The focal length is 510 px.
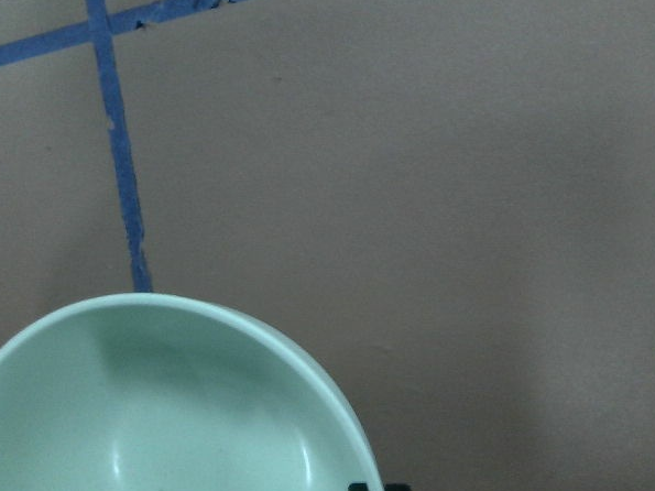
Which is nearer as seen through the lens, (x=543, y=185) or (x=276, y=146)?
(x=543, y=185)

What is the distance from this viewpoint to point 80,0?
0.783 feet

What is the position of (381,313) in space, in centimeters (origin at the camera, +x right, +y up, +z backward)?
(2.3, -2.9, -21.9)

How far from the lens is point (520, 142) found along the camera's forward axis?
203 mm

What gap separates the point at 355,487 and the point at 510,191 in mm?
126

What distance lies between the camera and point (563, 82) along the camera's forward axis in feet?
0.652

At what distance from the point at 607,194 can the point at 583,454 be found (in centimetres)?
10.5

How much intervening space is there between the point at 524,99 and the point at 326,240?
0.099 meters

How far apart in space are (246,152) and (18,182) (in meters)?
0.118

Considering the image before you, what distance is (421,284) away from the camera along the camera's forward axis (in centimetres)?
21.5

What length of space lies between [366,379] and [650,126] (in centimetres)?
15.3

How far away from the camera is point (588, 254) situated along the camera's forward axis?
201 mm

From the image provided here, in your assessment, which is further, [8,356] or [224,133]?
[224,133]

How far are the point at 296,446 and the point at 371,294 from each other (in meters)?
0.068

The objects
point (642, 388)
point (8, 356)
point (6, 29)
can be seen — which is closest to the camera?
point (8, 356)

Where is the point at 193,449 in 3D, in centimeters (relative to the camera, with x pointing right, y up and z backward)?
(-5.1, -7.8, -19.6)

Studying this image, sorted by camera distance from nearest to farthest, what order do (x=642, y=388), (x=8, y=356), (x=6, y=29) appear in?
(x=8, y=356) < (x=642, y=388) < (x=6, y=29)

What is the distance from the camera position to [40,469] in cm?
19.3

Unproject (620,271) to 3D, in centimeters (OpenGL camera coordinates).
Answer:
(11.5, -1.0, -19.9)

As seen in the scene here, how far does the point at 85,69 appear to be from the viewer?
0.240 metres

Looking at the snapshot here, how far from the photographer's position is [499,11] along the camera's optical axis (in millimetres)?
202

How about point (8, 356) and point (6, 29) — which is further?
point (6, 29)

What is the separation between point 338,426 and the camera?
0.582ft
